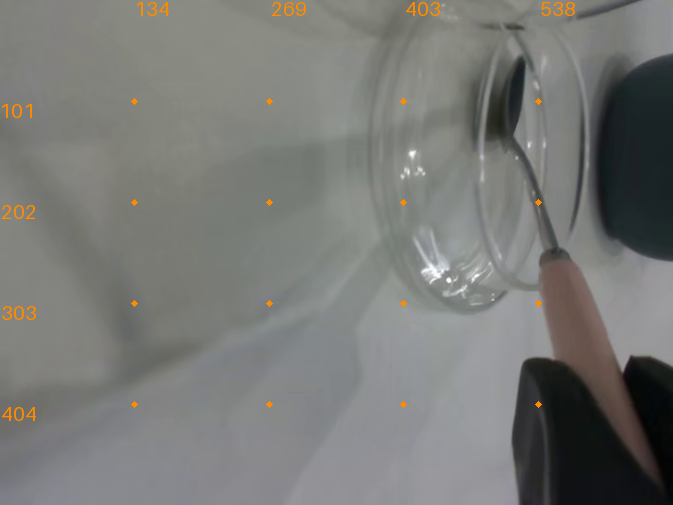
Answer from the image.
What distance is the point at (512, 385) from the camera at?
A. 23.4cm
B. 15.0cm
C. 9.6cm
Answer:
A
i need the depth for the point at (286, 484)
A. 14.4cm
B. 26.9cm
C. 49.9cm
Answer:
A
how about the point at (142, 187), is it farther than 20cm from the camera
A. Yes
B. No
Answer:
B
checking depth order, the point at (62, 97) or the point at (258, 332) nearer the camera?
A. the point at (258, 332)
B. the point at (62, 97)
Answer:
B
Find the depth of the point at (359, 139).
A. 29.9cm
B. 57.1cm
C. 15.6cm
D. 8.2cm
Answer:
C
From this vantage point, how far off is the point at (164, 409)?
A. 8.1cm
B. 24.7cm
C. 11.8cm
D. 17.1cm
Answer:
C
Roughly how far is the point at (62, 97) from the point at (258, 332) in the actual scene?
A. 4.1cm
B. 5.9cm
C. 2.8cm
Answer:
B
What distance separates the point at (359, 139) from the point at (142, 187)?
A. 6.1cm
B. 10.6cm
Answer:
A
